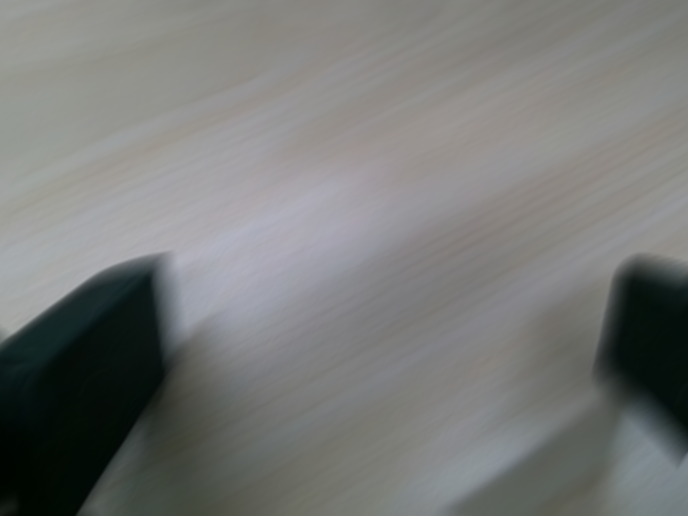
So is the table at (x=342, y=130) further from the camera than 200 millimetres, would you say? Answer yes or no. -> No
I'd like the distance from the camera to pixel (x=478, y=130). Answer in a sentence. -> The depth of pixel (x=478, y=130) is 149 millimetres.
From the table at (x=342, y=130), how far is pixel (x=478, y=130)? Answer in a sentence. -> distance from the table at (x=342, y=130) to pixel (x=478, y=130) is roughly 43 millimetres
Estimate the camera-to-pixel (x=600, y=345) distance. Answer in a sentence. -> The distance from the camera to pixel (x=600, y=345) is 117 millimetres.
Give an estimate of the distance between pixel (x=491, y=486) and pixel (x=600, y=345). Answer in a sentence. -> Measured in 3D, the distance from pixel (x=491, y=486) to pixel (x=600, y=345) is 46 millimetres.
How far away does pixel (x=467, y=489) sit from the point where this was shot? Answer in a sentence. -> In this image, the depth of pixel (x=467, y=489) is roughly 102 millimetres.
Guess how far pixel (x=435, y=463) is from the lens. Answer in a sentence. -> Measured from the camera, pixel (x=435, y=463) is 105 millimetres away.
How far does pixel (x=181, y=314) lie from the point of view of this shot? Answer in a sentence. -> The distance between the lens and pixel (x=181, y=314) is 120 millimetres.
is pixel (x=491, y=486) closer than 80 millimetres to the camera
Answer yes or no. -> No
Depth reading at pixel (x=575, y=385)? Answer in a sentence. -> Relative to the camera, pixel (x=575, y=385) sits at a depth of 113 millimetres.
